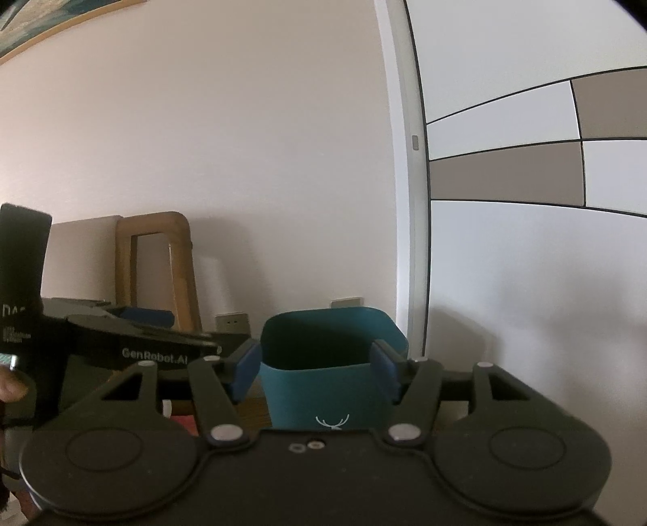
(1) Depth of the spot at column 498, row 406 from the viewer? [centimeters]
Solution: Roughly 6.3cm
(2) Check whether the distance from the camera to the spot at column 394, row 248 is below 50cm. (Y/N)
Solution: N
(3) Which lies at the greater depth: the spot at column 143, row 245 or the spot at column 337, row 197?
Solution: The spot at column 337, row 197
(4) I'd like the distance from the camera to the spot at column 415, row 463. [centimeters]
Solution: Roughly 4.9cm
